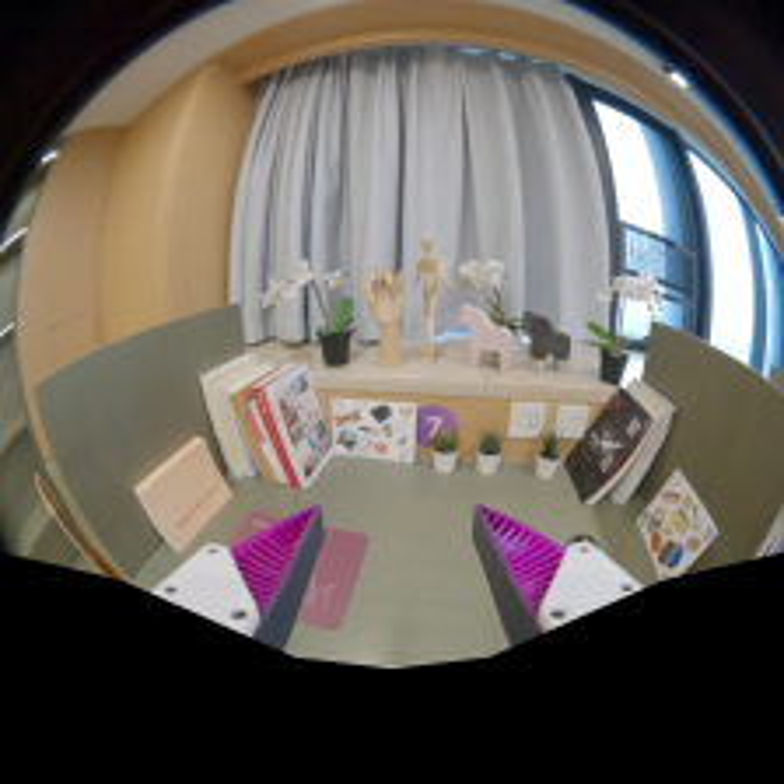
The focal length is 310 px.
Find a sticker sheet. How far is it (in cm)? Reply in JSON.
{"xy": [362, 428], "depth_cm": 75.8}
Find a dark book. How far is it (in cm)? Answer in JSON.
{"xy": [607, 446], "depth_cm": 55.3}
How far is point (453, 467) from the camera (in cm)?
70.8
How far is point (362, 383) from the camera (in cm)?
72.8
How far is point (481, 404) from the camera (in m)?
0.689
